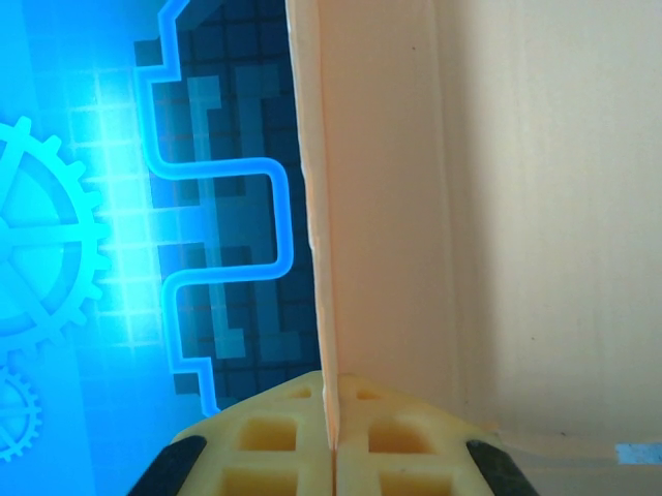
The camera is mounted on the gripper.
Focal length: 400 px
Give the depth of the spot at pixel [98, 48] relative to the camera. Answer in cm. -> 41.9
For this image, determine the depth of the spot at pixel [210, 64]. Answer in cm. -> 41.9
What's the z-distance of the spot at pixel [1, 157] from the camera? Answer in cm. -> 43.4
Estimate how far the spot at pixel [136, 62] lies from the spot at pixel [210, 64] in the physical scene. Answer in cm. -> 7.9
